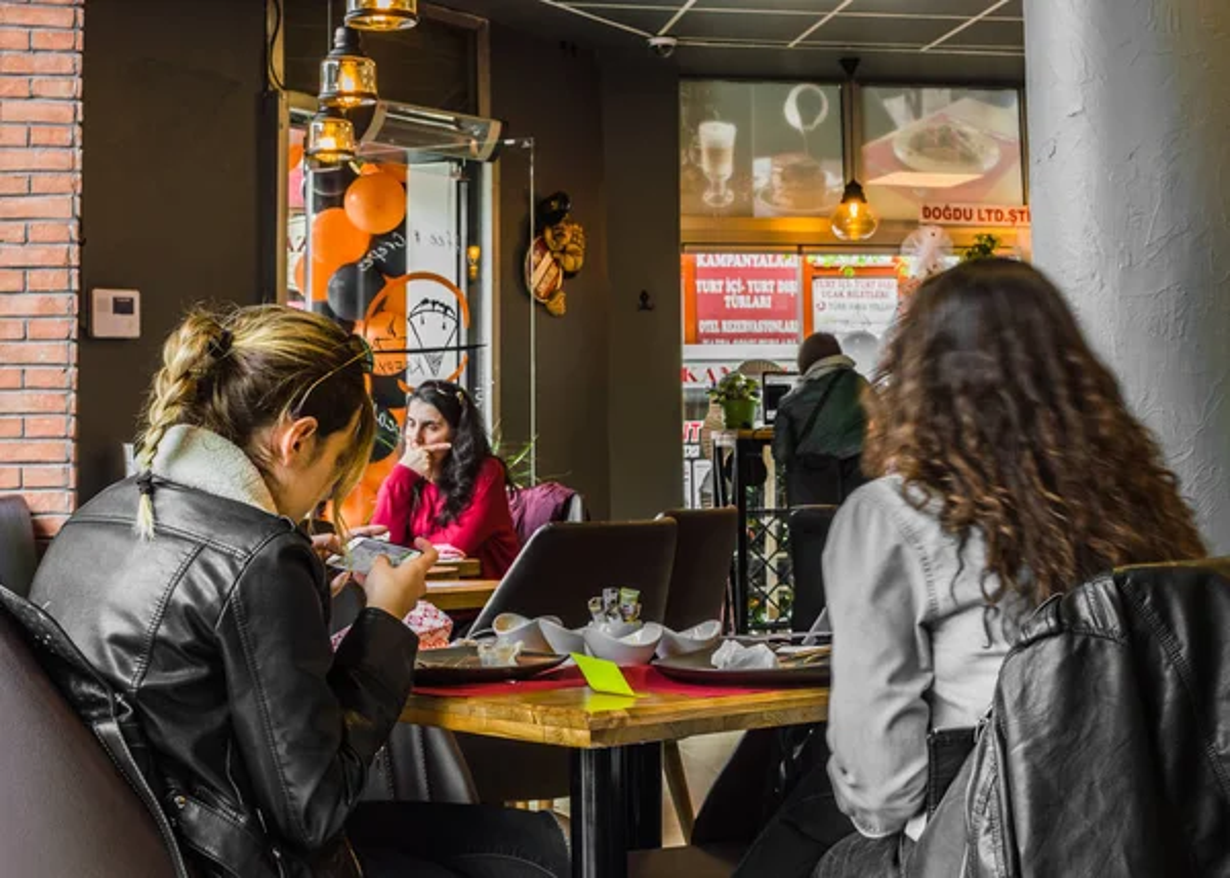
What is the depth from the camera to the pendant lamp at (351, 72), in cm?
513.3
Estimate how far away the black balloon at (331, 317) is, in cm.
757.4
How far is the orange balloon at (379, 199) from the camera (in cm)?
776.6
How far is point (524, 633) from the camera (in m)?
2.561
